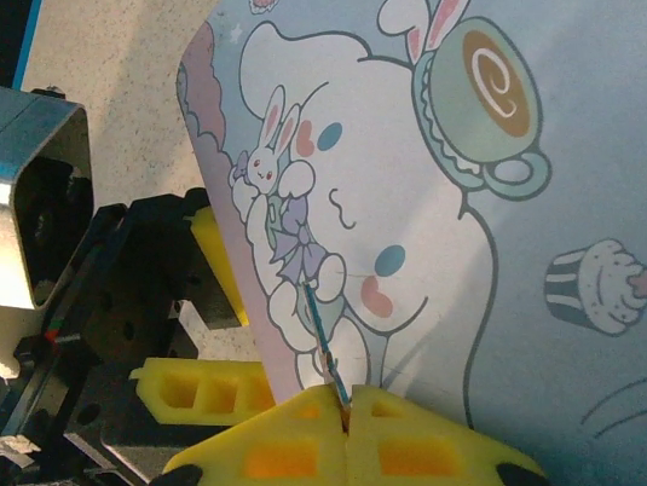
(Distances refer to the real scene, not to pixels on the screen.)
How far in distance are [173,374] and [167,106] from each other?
9.35 inches

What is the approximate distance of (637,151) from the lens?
7.1cm

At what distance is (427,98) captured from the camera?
9.9cm

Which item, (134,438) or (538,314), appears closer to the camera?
(538,314)

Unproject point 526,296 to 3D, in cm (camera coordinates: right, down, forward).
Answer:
(3.5, 0.9, 8.1)

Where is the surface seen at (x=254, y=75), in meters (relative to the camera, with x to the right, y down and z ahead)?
(-0.020, -0.050, 0.140)

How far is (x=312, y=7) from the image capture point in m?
0.127

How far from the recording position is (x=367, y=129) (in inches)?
4.36

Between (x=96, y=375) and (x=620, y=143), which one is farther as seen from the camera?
(x=96, y=375)

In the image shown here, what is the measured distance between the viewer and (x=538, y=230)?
3.16 inches

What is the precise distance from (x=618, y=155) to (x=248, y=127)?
0.096 meters

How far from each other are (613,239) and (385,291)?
0.149 feet

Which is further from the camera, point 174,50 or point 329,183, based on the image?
point 174,50

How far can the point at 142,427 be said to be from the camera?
115mm

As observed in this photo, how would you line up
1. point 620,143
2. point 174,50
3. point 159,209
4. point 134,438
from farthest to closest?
point 174,50 → point 159,209 → point 134,438 → point 620,143

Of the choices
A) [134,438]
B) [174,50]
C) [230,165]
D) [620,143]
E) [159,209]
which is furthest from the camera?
[174,50]

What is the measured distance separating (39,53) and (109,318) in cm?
49.7

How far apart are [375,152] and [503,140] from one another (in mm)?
31

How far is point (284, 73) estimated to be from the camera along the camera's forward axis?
132mm

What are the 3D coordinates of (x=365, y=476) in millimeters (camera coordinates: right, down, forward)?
(5, 30, 61)

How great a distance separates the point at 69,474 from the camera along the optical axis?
130 millimetres

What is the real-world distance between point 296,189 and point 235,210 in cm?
2.0

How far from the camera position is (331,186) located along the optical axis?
4.57 inches
